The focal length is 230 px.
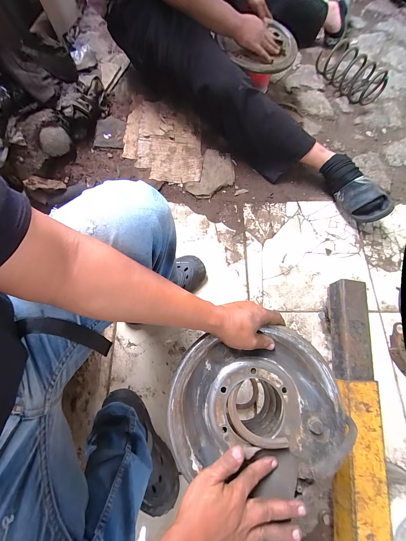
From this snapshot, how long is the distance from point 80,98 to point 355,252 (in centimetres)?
108.7

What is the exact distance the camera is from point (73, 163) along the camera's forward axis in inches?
32.17

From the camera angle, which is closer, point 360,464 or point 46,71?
point 360,464

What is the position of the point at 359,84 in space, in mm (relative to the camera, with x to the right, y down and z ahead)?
(629, -751, 920)

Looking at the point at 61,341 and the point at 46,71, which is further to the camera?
the point at 46,71

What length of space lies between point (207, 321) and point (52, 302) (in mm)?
187

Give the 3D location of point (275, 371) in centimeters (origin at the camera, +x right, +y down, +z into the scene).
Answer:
(11.8, 16.5, 37.2)

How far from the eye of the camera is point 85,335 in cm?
34.3

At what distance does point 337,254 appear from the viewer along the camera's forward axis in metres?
0.75

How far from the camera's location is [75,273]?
234mm

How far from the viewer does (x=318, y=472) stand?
1.003 feet

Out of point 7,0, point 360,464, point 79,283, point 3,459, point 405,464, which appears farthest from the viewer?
point 7,0

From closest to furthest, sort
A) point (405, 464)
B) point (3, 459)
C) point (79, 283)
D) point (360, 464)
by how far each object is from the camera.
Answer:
point (79, 283) → point (3, 459) → point (360, 464) → point (405, 464)

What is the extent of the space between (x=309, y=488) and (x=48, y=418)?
0.40 metres

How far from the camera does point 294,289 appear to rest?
2.359 feet

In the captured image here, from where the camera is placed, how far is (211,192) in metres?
0.82

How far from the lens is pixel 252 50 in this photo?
0.76 m

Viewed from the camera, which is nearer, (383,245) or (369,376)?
(369,376)

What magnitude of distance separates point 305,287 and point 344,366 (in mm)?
268

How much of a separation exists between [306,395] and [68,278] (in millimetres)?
393

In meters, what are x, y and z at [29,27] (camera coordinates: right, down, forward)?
(-0.613, -0.858, 0.805)

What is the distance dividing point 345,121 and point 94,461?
1.31 meters

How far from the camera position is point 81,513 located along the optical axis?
0.31 m
